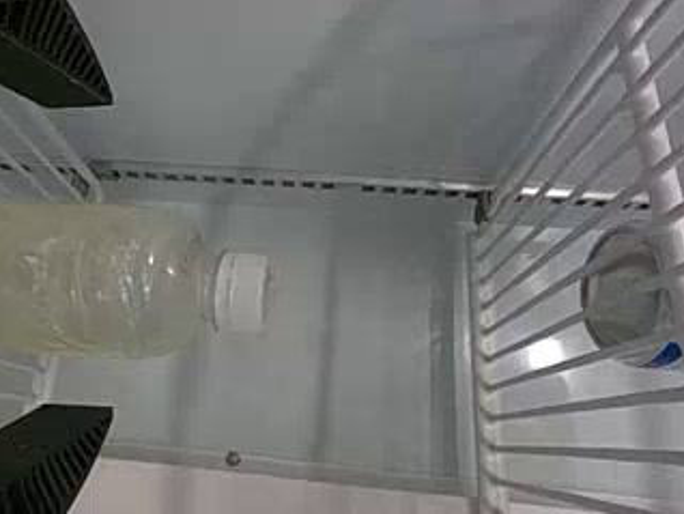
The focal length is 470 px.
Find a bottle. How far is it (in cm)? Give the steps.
Position in the image: (35, 276)
Edges: (80, 351), (87, 205)
Size in pixels = √((87 − 80)² + (351 − 205)²) = 146 px
Physical size ≈ 5.2 cm
Depth = focal length × physical size ÷ size in pixels = 470 × 5.2 ÷ 146 = 16.7 cm
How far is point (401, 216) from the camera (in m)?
0.350
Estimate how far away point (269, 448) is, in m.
0.307
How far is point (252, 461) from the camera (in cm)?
30.4
